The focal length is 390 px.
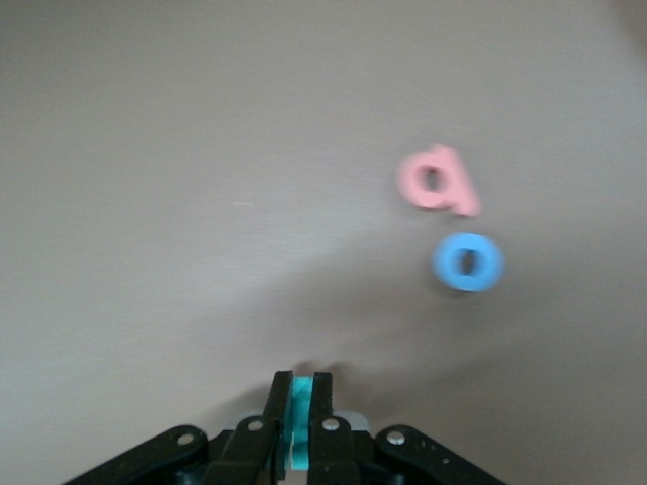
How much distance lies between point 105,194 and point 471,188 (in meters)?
0.172

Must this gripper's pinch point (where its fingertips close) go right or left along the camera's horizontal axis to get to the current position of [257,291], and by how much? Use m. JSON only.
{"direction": "left", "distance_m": 0.021}

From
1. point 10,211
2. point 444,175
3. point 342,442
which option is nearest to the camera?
point 342,442

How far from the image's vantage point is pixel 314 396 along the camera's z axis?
0.457 feet

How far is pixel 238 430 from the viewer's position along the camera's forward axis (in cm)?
11.6

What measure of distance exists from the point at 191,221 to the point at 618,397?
0.663 feet

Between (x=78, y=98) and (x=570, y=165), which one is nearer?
(x=570, y=165)

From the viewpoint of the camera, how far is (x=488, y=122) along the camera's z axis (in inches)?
6.93

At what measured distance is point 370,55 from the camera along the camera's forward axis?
182mm

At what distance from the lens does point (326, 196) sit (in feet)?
0.588

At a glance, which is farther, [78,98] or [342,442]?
[78,98]

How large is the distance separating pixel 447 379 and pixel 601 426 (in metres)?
0.066

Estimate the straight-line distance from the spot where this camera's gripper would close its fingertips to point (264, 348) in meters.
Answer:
0.027

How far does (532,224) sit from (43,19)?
0.843 ft

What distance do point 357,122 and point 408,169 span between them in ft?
0.110

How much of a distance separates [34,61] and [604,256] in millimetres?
286

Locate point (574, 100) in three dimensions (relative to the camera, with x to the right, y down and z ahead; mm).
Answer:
(111, -65, 174)

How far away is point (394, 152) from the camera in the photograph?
0.585 feet

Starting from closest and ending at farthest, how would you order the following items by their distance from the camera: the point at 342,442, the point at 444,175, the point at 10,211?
the point at 342,442 < the point at 444,175 < the point at 10,211

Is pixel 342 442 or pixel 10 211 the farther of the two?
pixel 10 211

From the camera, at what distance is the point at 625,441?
163 millimetres

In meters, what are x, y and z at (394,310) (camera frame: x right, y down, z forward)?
(0.030, 0.028, 0.174)

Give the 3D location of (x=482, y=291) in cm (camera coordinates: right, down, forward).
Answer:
(6.8, 2.0, 17.1)

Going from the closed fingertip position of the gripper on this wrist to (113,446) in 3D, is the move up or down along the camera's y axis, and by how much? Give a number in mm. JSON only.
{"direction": "down", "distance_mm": 30}

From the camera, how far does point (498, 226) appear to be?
17.3 cm

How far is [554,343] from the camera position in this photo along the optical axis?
168 millimetres

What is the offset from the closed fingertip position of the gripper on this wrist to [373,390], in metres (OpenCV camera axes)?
(0.031, 0.001, 0.008)
